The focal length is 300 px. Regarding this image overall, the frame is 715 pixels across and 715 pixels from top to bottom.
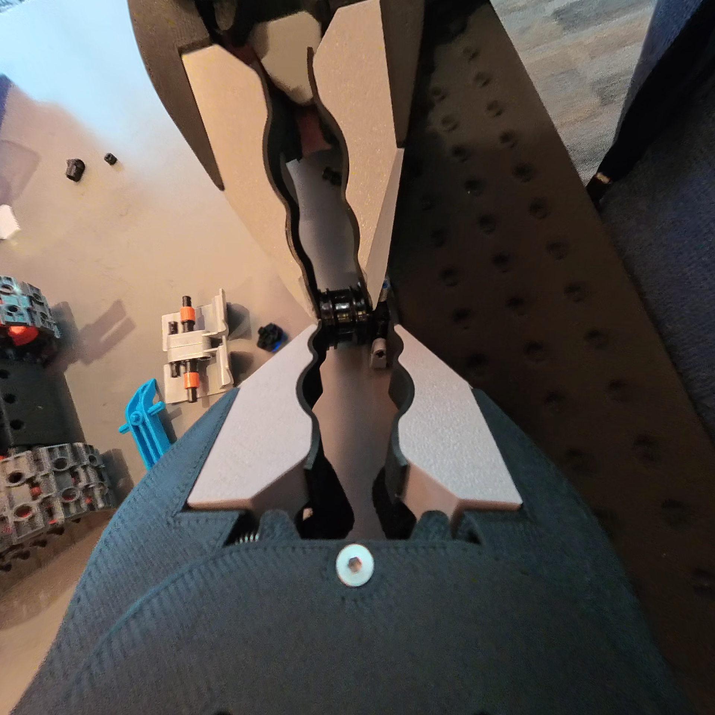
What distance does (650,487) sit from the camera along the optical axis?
0.354 feet

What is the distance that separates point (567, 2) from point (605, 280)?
2325 millimetres

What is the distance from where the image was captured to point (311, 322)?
0.563 ft

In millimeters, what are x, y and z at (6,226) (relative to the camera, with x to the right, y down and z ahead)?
(-275, -103, 235)

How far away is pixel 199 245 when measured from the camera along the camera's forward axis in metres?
0.20

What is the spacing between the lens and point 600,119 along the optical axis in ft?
4.21

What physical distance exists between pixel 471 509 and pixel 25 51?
522 mm

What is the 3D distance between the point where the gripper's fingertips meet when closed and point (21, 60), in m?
0.44

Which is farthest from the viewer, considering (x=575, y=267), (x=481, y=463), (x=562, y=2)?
(x=562, y=2)

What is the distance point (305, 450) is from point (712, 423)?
0.471 ft

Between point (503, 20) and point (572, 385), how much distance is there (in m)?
2.27

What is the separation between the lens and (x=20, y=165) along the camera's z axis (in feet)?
0.82

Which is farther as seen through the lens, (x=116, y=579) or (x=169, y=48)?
(x=169, y=48)

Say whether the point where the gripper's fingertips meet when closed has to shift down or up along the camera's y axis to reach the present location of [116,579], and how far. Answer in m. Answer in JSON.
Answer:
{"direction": "down", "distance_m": 0.053}

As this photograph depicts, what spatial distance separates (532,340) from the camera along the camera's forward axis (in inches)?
5.00

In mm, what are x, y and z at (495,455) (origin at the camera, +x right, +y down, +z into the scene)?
(33, 24, 72)

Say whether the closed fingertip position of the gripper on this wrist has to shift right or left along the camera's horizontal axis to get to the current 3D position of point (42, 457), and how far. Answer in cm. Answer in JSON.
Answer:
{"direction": "left", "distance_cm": 14.9}

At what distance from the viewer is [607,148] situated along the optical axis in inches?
49.15

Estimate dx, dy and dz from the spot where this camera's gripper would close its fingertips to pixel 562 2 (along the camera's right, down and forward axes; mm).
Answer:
(996, -1704, 1303)

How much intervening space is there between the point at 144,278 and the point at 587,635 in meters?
0.25

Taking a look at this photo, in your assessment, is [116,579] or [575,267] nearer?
[116,579]

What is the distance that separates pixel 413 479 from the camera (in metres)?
0.07

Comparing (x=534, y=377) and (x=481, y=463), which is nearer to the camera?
(x=481, y=463)

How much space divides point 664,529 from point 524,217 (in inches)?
5.25

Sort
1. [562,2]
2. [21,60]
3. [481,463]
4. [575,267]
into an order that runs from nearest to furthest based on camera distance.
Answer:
[481,463] → [575,267] → [21,60] → [562,2]

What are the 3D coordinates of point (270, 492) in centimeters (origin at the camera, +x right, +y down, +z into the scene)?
(-1.9, 2.9, 6.5)

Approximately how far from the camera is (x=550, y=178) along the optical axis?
5.60 inches
